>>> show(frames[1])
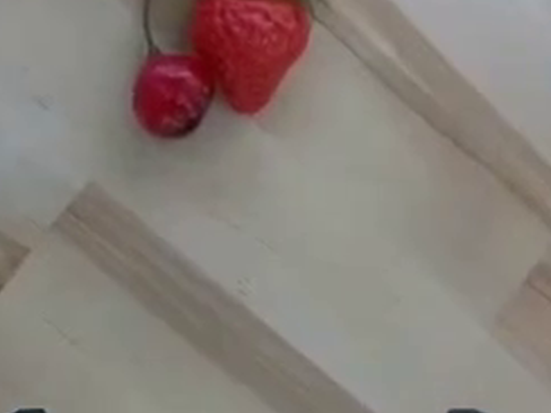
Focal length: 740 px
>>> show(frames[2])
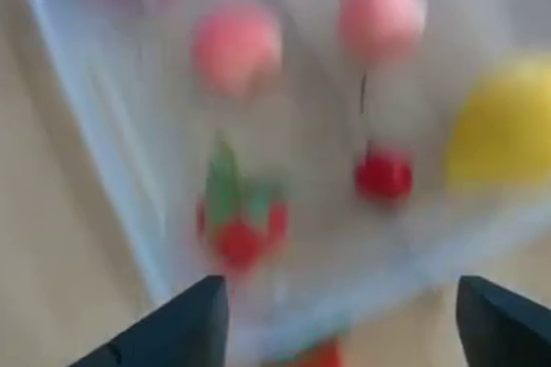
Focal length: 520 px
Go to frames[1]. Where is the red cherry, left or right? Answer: left
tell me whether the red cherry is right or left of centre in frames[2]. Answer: right
